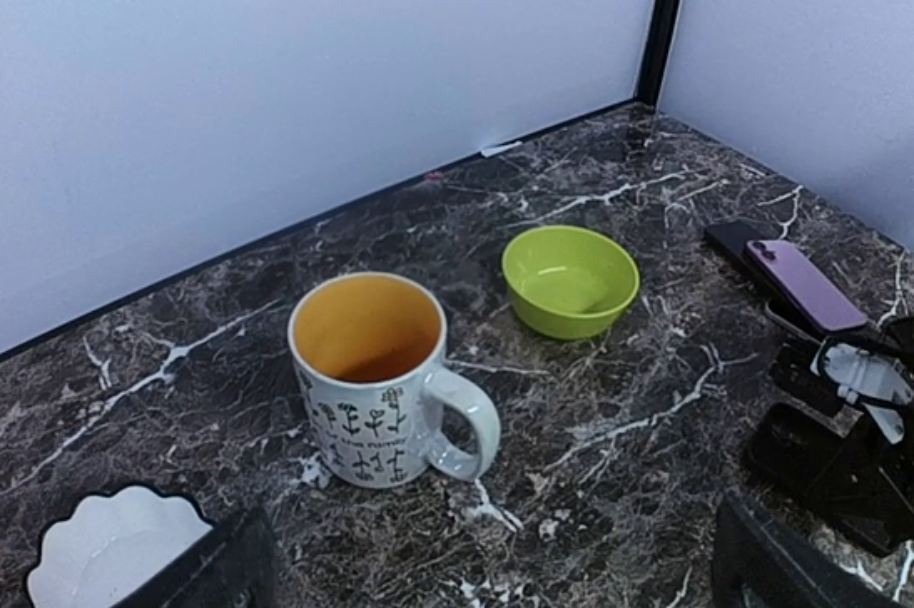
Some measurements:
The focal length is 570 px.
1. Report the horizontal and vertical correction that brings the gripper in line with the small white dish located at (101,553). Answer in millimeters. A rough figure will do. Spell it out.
Two hundred forty-three millimetres left, two hundred two millimetres down
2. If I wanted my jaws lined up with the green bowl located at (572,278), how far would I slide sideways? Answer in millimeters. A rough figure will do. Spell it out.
Seventy-five millimetres right
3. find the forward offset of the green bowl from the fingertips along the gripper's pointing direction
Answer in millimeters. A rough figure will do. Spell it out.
Three hundred eighty-seven millimetres
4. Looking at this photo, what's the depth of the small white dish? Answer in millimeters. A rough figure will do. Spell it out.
Two hundred sixty-seven millimetres
